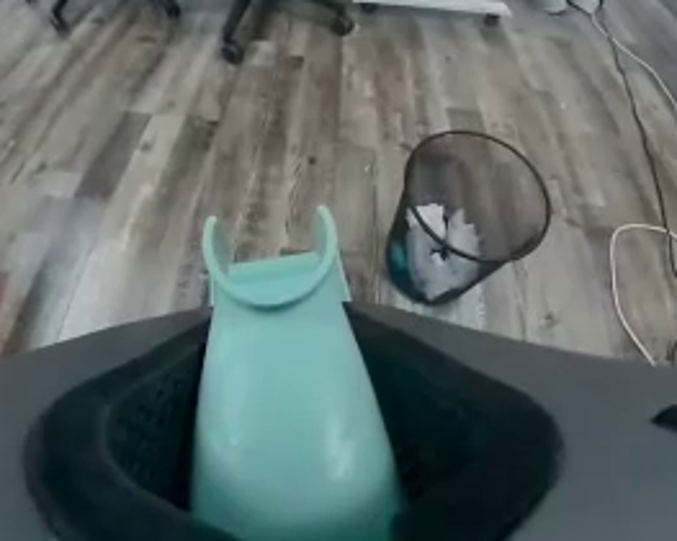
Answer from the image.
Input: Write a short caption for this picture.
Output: A robot's view looking down past its teal attachment at an office floor.
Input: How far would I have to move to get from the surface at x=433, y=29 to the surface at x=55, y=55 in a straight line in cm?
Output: ~132.0 cm
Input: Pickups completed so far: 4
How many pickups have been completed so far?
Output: 4 pickups
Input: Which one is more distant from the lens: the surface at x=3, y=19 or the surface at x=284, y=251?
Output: the surface at x=3, y=19
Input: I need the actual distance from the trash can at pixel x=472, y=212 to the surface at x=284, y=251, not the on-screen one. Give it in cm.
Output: ~39.0 cm
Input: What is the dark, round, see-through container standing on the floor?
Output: A mesh wastebasket
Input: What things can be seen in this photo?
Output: A mesh bin with crumpled white material in it, a teal gripper part, a dark padded frame, cables, and wheeled furniture bases on a wood-look floor.
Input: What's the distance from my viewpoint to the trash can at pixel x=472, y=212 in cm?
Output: ~79.9 cm
